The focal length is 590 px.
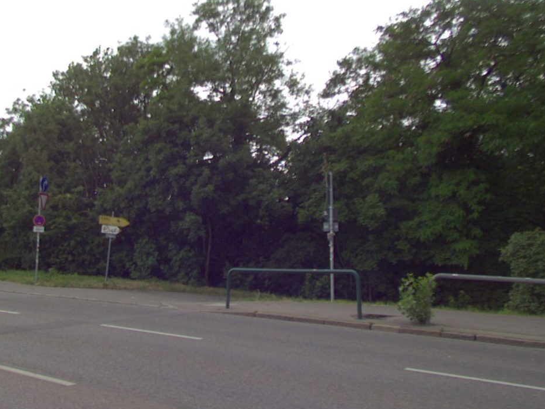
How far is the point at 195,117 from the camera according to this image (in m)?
24.3

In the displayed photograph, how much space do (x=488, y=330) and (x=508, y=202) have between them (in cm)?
1436

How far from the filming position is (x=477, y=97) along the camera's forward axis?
21477mm

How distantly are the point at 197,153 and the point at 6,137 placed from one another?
12.8m

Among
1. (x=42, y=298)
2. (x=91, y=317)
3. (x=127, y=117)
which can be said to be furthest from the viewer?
(x=127, y=117)

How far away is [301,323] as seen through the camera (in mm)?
11366

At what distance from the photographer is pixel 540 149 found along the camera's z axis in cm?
2223

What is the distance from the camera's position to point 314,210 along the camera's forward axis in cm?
2362

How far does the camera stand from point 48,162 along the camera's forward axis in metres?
27.8

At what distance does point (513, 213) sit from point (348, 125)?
22.7 ft

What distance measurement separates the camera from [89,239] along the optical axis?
26.9m

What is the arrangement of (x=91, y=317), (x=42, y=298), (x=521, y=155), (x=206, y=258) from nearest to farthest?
(x=91, y=317)
(x=42, y=298)
(x=521, y=155)
(x=206, y=258)

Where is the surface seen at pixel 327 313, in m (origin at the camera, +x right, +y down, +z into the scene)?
(1.07, 2.15, 12.25)

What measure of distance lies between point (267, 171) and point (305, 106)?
4.97 m

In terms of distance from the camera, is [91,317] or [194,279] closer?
[91,317]

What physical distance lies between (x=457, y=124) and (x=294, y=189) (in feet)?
23.3

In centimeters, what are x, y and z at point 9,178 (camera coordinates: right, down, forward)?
(-1368, -135, 2891)

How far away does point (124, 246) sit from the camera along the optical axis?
27.2 metres

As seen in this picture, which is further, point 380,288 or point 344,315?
point 380,288

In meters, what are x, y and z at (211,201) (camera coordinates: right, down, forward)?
(-2.68, -0.14, 25.74)

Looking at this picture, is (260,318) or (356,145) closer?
(260,318)

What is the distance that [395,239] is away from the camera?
78.7 ft

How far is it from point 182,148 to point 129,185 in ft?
8.94
